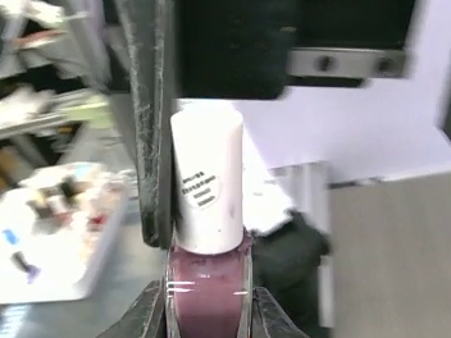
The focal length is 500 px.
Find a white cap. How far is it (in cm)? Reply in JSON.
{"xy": [208, 128], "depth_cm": 10.1}
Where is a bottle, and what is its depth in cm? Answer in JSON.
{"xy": [210, 255], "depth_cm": 11.1}
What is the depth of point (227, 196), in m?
0.106
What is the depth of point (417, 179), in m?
0.742
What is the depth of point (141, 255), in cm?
79.9
